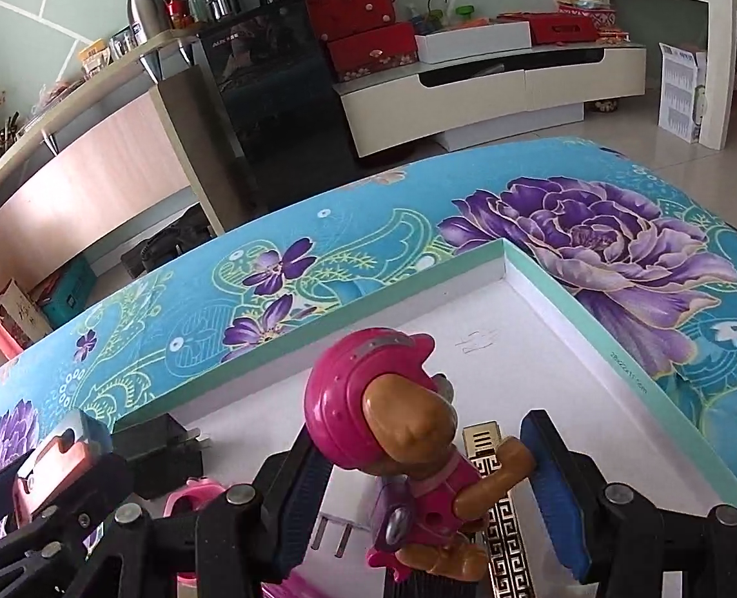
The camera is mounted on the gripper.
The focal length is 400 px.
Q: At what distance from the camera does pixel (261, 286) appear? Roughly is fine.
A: 0.32 metres
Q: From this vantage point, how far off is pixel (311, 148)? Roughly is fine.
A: 1.19 metres
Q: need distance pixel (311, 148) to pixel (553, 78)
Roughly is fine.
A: 0.92 metres
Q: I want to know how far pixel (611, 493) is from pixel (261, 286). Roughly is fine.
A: 0.30 metres
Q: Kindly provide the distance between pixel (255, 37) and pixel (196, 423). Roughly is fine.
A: 1.09 metres
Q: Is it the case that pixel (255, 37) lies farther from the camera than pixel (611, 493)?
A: Yes
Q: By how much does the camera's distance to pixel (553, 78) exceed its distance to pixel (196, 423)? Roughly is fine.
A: 0.95 metres
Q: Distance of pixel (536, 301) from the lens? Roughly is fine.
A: 0.22 metres
